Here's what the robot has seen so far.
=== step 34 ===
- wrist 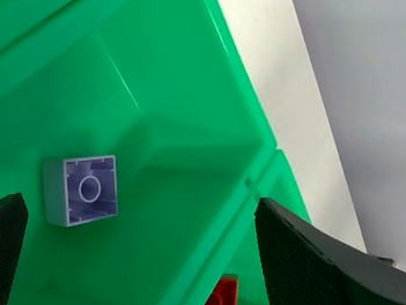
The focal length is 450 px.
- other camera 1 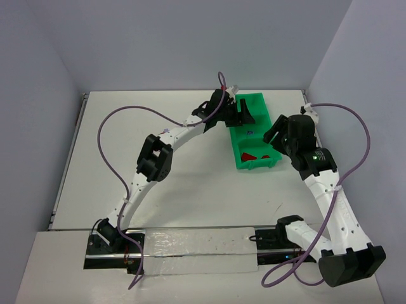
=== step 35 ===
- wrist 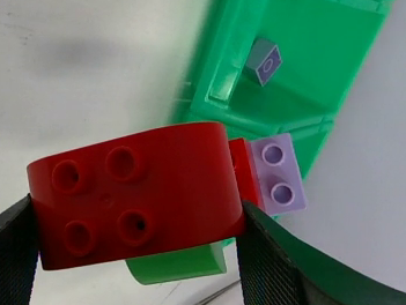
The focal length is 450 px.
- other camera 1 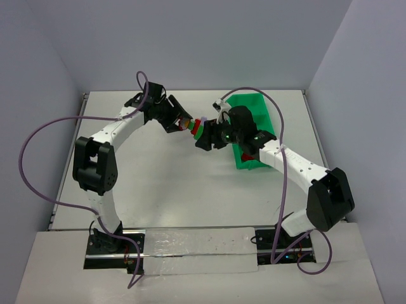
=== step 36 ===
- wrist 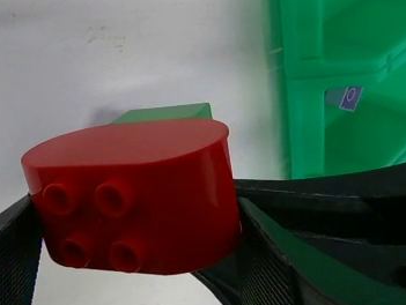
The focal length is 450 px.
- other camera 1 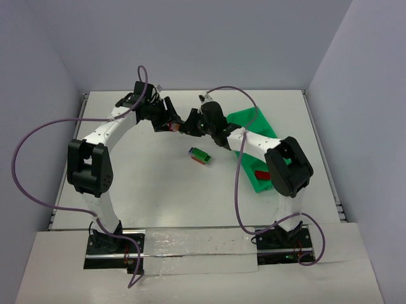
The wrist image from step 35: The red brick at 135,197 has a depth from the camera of 116 millimeters.
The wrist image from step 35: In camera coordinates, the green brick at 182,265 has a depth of 155 millimeters.
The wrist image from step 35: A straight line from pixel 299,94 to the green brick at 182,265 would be 365 millimeters long.
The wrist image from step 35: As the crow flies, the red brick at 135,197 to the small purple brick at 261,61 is 325 millimeters.
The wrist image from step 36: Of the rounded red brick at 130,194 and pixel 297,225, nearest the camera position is the rounded red brick at 130,194.
